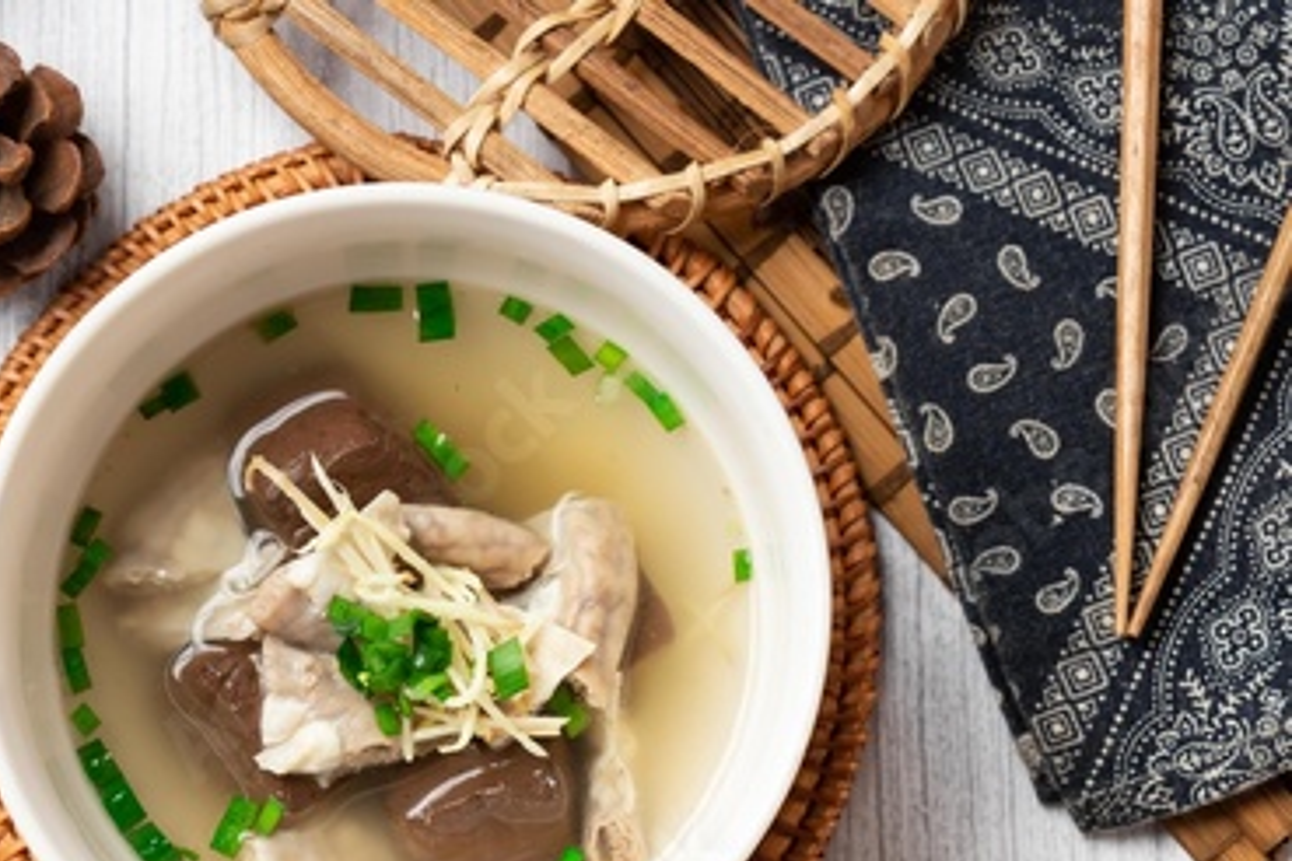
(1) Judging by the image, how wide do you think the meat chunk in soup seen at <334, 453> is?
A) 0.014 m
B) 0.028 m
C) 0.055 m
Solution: B)
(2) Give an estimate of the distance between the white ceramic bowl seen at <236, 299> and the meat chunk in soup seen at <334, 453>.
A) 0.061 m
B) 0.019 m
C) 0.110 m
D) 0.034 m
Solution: D)
